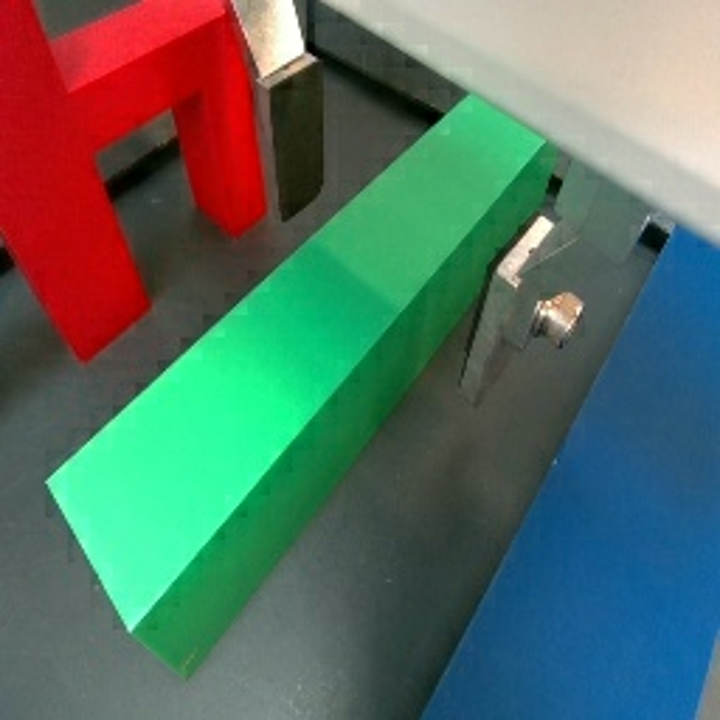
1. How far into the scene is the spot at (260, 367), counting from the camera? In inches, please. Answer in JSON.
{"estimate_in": 4.6}
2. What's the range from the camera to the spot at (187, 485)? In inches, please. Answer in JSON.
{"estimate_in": 3.9}
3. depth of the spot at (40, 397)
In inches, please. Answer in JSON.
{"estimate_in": 6.2}
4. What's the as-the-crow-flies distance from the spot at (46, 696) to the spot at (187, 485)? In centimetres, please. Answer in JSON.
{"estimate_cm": 6.1}
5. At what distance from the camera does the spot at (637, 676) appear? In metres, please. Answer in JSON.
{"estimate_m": 0.081}
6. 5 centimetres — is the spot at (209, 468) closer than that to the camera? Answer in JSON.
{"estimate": false}
